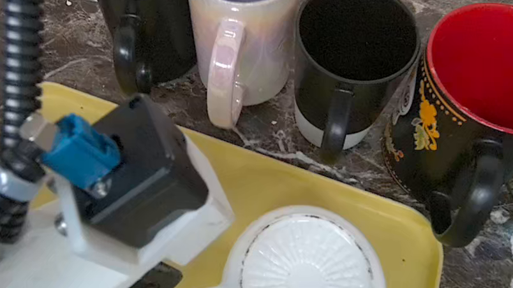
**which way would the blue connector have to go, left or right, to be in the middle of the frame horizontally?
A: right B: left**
A: right

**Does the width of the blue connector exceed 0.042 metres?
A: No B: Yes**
A: No

